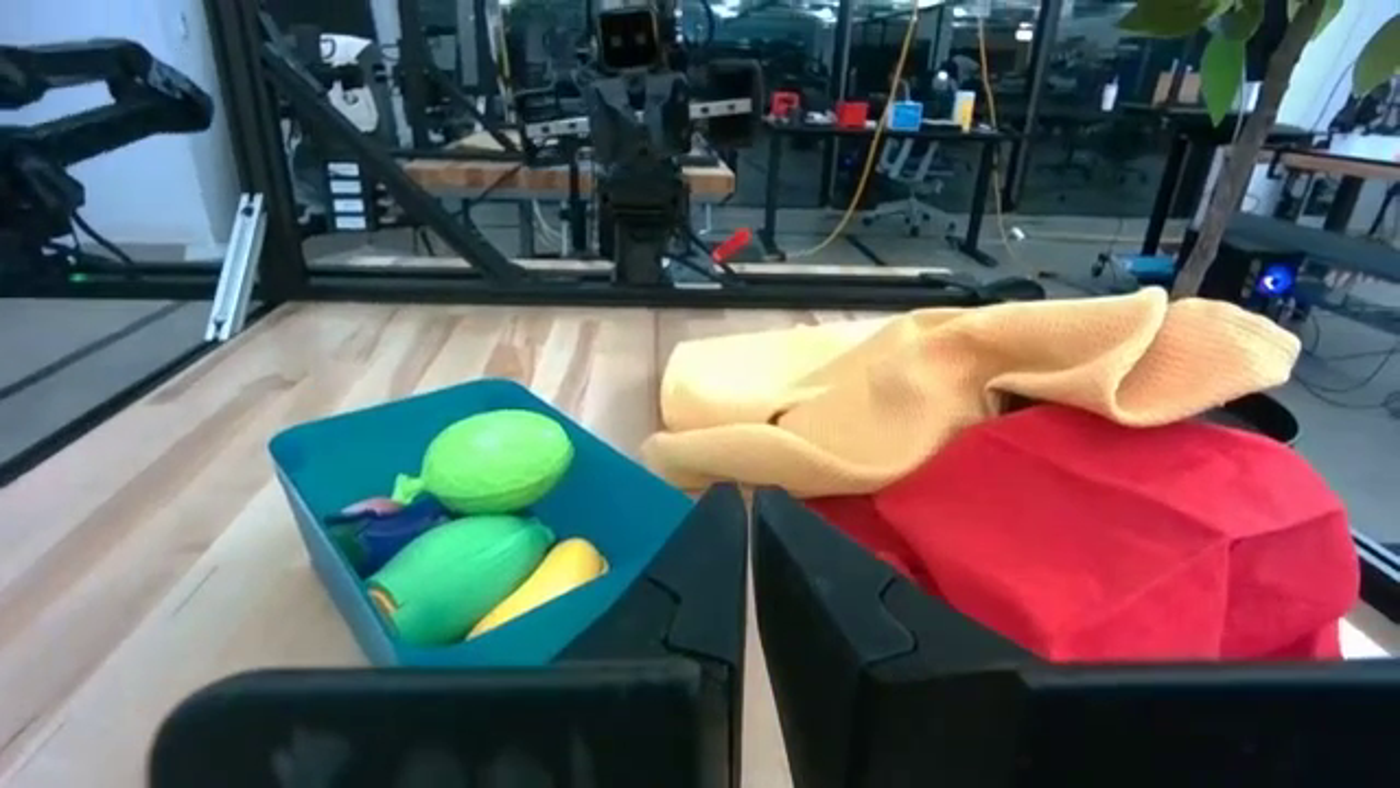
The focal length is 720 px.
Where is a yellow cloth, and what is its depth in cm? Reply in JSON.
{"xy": [810, 408], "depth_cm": 40.9}
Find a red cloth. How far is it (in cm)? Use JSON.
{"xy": [1125, 543], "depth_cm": 24.8}
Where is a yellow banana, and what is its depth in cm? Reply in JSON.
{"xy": [576, 554], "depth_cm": 32.0}
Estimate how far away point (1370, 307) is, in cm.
306.5
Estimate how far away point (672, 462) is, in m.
0.42
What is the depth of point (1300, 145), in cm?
317.3
